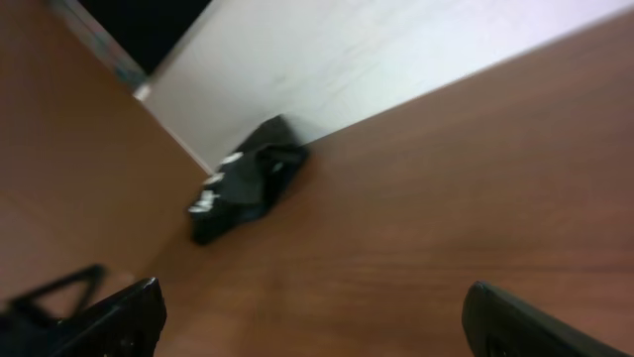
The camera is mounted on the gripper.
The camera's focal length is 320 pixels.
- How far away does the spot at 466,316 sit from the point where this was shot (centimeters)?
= 9.5
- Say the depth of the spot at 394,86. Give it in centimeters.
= 63.2
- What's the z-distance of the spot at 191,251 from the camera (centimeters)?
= 76.0
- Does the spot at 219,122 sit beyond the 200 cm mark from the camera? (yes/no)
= no
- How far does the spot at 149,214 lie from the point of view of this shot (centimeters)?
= 96.8
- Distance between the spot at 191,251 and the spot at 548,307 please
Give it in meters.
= 0.711
